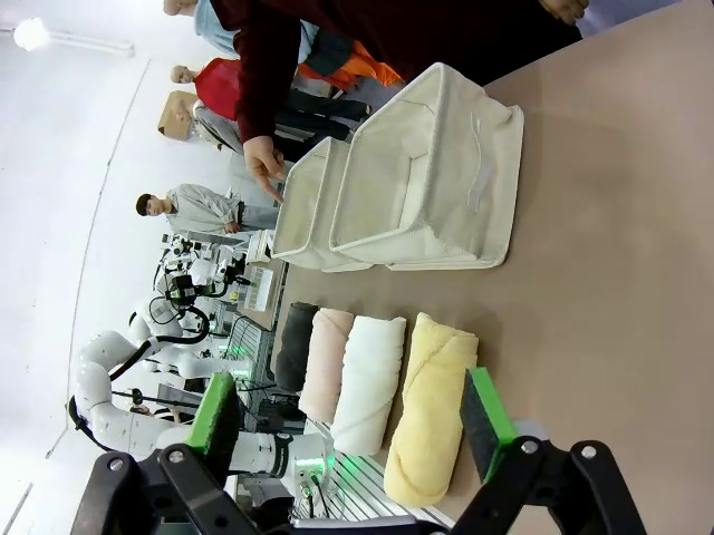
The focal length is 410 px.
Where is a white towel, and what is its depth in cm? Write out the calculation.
Pixel: (375, 344)
Edges: (356, 454), (380, 320)
Size in pixels = sqrt((380 - 356)**2 + (454 - 320)**2) = 136 px
Physical size ~ 20.2 cm
Distance = focal length * physical size / size in pixels = 410 * 20.2 / 136 = 60.9 cm
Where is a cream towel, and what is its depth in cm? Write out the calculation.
Pixel: (330, 323)
Edges: (314, 419), (334, 310)
Size in pixels = sqrt((334 - 314)**2 + (419 - 310)**2) = 111 px
Physical size ~ 20.8 cm
Distance = focal length * physical size / size in pixels = 410 * 20.8 / 111 = 76.8 cm
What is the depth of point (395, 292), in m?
0.666
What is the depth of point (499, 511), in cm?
7.5
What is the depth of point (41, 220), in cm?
406.6
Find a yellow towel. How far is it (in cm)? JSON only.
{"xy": [427, 435], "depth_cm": 42.4}
